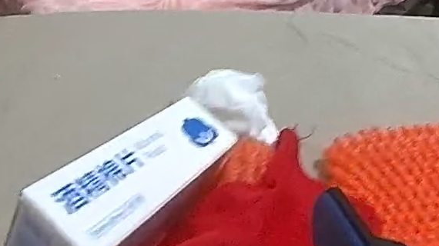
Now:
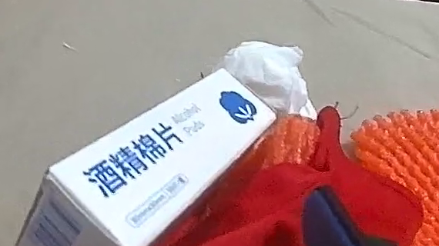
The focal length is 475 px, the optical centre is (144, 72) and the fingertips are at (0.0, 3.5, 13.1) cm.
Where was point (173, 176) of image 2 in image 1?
[132, 196]
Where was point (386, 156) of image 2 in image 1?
[355, 171]
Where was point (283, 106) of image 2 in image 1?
[245, 129]
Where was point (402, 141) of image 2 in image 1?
[371, 157]
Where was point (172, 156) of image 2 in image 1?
[132, 178]
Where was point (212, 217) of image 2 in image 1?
[171, 231]
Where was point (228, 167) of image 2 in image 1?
[186, 186]
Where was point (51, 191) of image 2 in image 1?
[25, 210]
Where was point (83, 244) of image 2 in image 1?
out of view
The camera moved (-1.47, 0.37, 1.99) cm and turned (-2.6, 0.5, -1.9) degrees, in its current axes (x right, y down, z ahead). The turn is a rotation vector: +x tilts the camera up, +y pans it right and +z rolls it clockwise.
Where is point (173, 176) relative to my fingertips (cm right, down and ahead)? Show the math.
In image 1: (132, 196)
Lens distortion: small
Without the rotation = (132, 196) rotated by (2.6, -0.5, 1.9) degrees = (124, 173)
Disparity in x = 124 - 173 = -49 px
Pixels from centre = 124 - 144 = -20 px
Depth = (focal length · move right - pixels from centre · move ahead) / disparity = (475 · (-1.47) - (-20) · 1.99) / (-49) = (-698.25 - (-39.8)) / (-49) = -658.45 / (-49) = 13.4 cm
Right of the camera = (x - centre x) · depth / focal length = (173 - 144) · 13.4 / 475 = 0.8 cm
Down from the camera = (y - centre y) · depth / focal length = (176 - 72) · 13.4 / 475 = 2.9 cm
From the fingertips = (right, down, depth) - fingertips = (0.8, 2.9, 13.4) - (0.0, 3.5, 13.1) = (0.8, -0.6, 0.3) cm
Between the fingers? yes
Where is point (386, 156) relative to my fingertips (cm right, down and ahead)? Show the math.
In image 1: (355, 171)
Lens distortion: too large to triangulate
Estimated depth ≈ 21.8 cm
Right of the camera ≈ 12.4 cm
Down from the camera ≈ 4.3 cm
From the fingertips = (right, down, depth) - fingertips = (12.4, 4.3, 21.8) - (0.0, 3.5, 13.1) = (12.4, 0.8, 8.7) cm
Between the fingers? no
